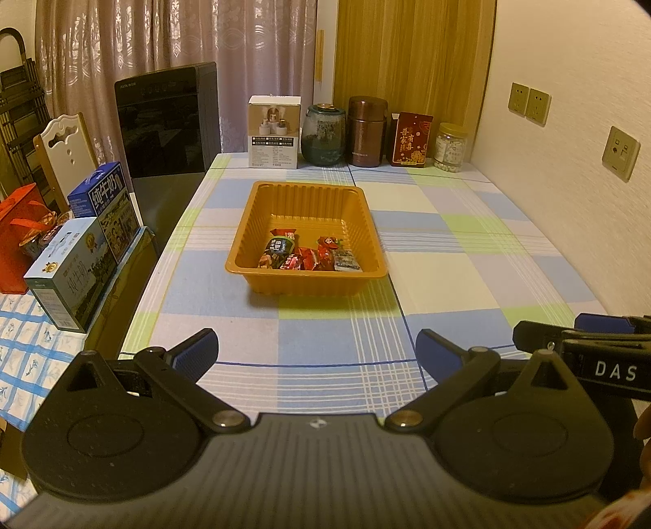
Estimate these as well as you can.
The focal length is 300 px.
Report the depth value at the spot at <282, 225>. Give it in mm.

Roughly 581 millimeters

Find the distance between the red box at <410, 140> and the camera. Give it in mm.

Roughly 805 millimeters

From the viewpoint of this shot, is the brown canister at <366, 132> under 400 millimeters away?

No

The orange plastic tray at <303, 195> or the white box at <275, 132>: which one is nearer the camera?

The orange plastic tray

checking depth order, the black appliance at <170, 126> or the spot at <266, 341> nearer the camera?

The spot at <266, 341>

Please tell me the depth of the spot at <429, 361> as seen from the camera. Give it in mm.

Roughly 120 millimeters

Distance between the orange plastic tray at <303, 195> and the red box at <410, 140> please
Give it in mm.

Roughly 425 millimeters

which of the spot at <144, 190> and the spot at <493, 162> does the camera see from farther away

The spot at <144, 190>

